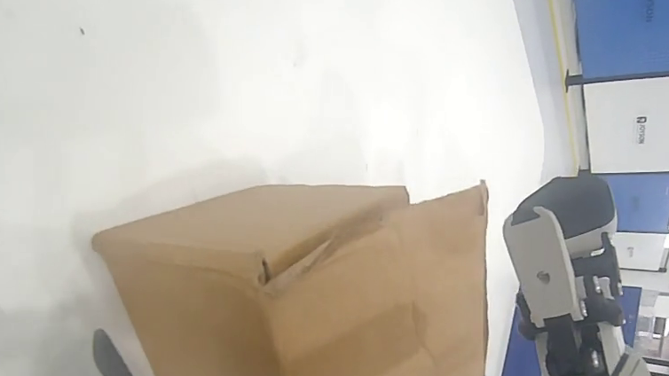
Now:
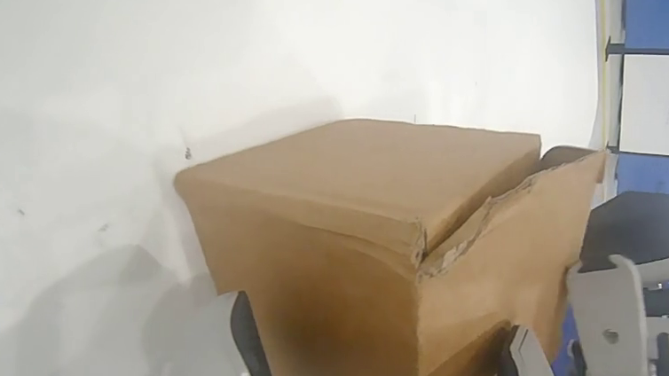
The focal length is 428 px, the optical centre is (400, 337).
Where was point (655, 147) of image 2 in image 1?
[625, 166]
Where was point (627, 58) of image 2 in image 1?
[586, 88]
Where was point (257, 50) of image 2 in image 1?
[237, 135]
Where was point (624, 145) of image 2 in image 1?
[595, 168]
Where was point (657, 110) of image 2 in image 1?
[622, 131]
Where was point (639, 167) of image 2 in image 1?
[613, 186]
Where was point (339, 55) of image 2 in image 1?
[297, 129]
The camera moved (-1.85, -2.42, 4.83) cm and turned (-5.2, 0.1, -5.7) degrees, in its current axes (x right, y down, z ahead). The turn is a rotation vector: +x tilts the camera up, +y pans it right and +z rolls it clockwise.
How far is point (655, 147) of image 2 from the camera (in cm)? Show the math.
Same point in image 1: (625, 166)
Lens distortion: too large to triangulate
Depth ≈ 436.6 cm
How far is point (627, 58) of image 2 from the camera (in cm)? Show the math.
Same point in image 1: (586, 88)
Lens distortion: too large to triangulate
Depth ≈ 353.7 cm
